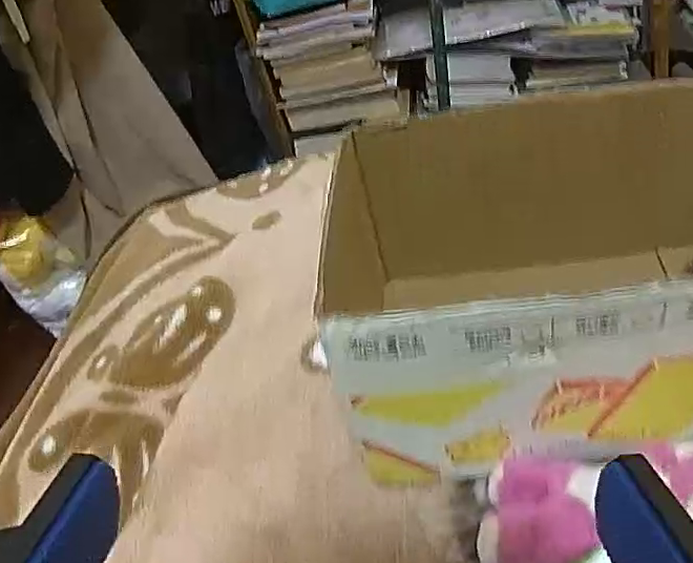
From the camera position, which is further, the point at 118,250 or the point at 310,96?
the point at 310,96

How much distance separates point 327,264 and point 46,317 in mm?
1021

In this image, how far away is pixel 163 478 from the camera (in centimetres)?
32.7

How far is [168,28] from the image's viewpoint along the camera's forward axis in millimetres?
1028

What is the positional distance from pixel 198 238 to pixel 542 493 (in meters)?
0.34

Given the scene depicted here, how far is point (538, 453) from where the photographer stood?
10.42 inches

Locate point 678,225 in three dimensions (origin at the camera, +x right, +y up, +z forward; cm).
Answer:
(19.1, 3.3, 33.8)

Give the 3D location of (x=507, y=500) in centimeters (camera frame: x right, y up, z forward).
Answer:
(6.5, -8.8, 24.5)

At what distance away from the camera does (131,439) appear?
0.36m

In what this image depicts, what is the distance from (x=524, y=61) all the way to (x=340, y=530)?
933 millimetres

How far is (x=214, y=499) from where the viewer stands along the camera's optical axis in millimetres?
307

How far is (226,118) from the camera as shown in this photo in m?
1.12

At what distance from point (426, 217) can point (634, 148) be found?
120 millimetres

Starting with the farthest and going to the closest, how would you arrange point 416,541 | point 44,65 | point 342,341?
point 44,65
point 416,541
point 342,341

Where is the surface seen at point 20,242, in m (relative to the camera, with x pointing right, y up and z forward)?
(-0.540, 0.065, 0.977)

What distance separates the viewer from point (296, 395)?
342 mm

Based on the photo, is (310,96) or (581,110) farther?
(310,96)

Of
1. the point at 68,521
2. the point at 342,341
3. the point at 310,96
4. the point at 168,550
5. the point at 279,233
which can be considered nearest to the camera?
the point at 68,521

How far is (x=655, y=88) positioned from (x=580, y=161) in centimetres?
5.7

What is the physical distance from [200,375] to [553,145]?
0.784 feet

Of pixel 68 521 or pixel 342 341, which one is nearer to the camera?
pixel 68 521

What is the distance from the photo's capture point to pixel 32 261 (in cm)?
100.8

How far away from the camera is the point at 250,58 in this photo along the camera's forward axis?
1.02 metres
